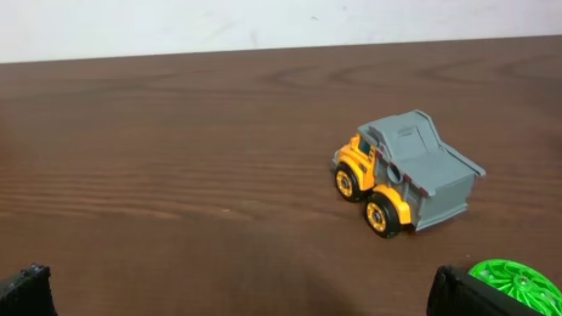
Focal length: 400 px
### Counting objects from the left edge of the photo, would the green disc be counted before the truck?
no

### Suppose the truck is pushed on its left side, camera view. Does it slide toward the green disc?
yes

### If the picture were flipped upside down, would the truck be below the green disc?
yes

